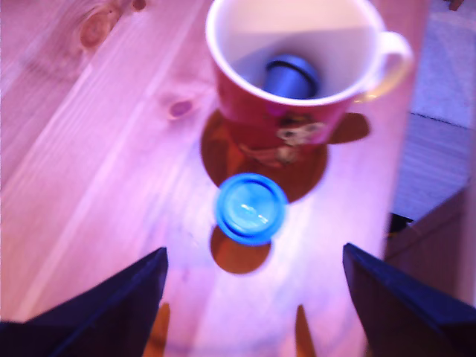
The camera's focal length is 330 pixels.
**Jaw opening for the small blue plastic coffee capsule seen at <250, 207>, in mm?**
32 mm

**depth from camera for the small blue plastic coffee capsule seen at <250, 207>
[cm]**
15.6 cm

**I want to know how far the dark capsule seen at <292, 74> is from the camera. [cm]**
19.6 cm

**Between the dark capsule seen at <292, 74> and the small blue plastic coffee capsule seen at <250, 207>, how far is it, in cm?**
8.9 cm

